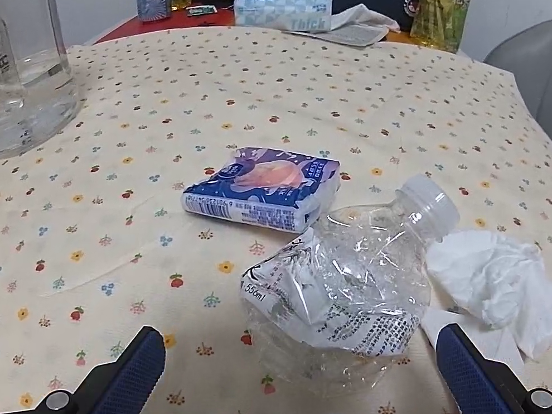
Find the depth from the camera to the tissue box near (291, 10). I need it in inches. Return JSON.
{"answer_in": 16.1}

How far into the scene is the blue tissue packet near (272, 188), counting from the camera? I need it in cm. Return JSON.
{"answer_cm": 16.9}

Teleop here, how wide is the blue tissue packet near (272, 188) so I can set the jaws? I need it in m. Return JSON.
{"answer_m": 0.068}

